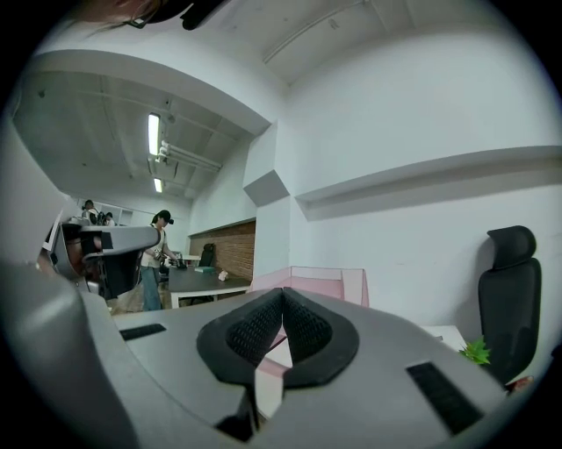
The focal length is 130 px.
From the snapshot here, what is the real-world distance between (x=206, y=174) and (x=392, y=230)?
431.8 cm

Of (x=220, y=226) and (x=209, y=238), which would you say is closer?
(x=220, y=226)

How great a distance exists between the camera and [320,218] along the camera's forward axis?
0.900 meters

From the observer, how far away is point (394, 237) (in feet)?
1.821

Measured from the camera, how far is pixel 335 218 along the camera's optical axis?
824 mm

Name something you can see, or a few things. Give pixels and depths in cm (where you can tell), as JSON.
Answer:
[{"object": "organizer", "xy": [330, 279], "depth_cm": 52.2}, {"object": "person", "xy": [158, 255]}]

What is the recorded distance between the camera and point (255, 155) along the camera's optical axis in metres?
1.063

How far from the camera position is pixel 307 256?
0.910 m

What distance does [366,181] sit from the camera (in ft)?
2.022

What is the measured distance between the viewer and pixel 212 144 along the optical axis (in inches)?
92.59

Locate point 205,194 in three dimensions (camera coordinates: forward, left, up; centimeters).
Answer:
(342.4, 221.2, 83.4)

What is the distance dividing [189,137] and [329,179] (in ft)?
10.370

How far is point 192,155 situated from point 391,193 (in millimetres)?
3186

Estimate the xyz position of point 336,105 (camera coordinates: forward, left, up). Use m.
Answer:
(0.738, -0.398, 0.866)

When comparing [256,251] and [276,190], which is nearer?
[276,190]

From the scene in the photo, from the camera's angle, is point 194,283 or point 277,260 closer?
point 277,260

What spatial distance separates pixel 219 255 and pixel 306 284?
81.65 inches

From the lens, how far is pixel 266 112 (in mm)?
942
